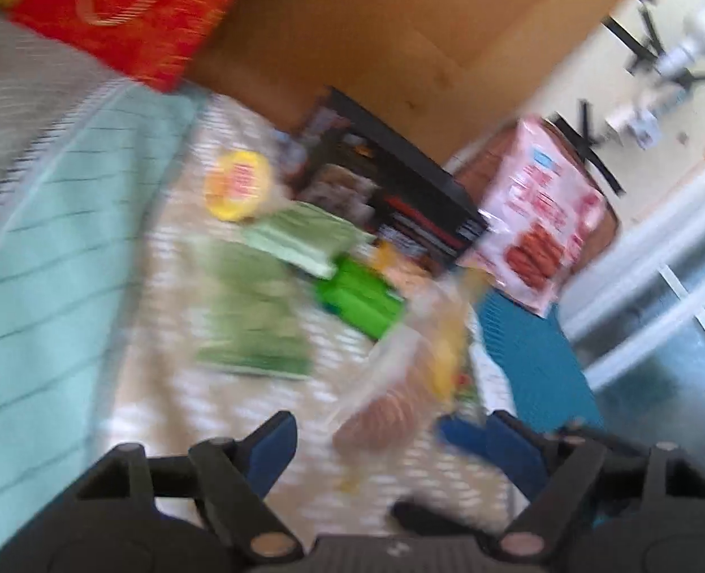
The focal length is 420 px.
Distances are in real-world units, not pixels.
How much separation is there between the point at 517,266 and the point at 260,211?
38.2 cm

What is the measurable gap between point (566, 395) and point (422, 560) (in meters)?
0.52

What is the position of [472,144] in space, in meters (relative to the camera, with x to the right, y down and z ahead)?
(0.165, -0.202, 0.553)

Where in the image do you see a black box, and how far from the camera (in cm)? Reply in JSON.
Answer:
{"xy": [404, 198], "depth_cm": 37.7}

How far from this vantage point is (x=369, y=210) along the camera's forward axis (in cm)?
38.0

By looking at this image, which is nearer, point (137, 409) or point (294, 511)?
point (137, 409)

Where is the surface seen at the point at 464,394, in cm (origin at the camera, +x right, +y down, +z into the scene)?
(9.0, 8.7, 32.4)

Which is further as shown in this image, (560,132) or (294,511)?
(560,132)

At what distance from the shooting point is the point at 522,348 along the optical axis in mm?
479

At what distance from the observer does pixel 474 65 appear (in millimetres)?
455

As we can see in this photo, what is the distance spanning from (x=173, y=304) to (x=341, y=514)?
5.20 inches

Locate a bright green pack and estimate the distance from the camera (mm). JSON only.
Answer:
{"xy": [363, 297], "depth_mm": 282}

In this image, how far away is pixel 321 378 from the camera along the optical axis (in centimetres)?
23.6

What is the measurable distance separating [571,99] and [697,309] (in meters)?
0.42

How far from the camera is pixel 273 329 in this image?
0.688ft

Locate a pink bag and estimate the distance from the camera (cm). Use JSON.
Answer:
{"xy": [543, 220], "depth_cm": 52.3}

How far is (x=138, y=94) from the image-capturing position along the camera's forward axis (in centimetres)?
29.9

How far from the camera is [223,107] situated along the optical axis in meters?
0.39

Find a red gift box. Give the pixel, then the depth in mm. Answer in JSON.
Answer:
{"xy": [127, 5], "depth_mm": 274}

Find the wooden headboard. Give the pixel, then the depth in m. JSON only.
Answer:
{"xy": [415, 17], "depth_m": 0.413}

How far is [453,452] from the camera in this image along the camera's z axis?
26.6 centimetres

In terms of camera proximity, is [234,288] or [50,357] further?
[234,288]

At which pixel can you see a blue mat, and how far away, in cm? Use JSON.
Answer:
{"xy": [534, 350], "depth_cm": 50.3}
